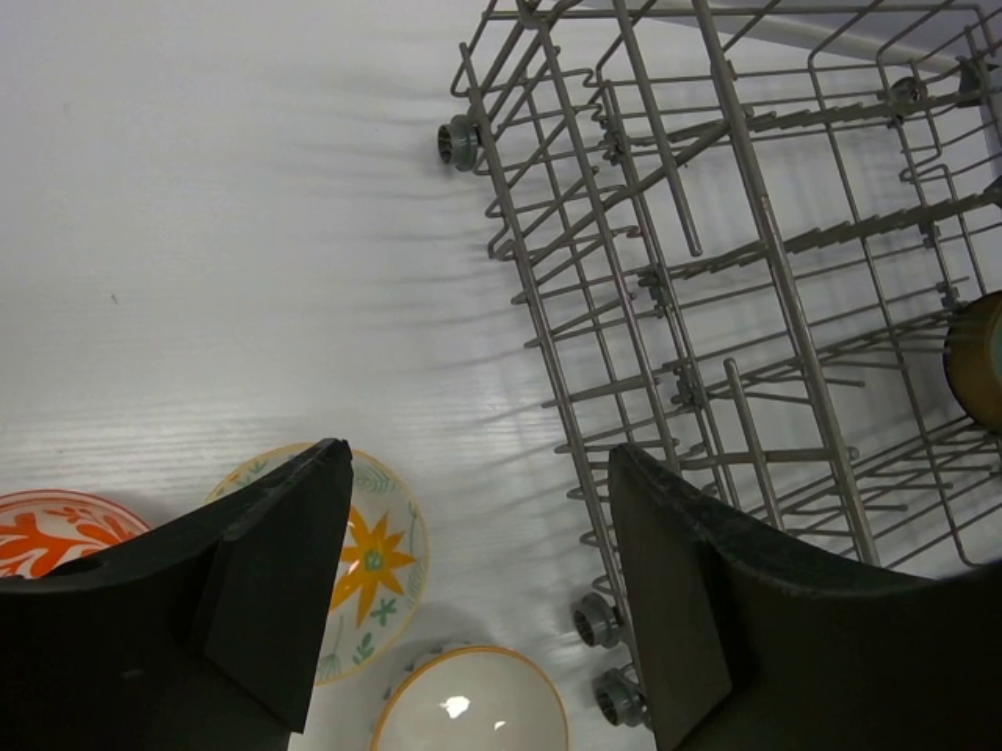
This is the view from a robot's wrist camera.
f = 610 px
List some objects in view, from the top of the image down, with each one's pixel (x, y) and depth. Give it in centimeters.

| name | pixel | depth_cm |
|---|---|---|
| gray metal dish rack | [785, 374] | 49.0 |
| red patterned bowl | [41, 531] | 29.5 |
| plate with orange flower | [384, 562] | 35.3 |
| white bowl | [453, 698] | 35.7 |

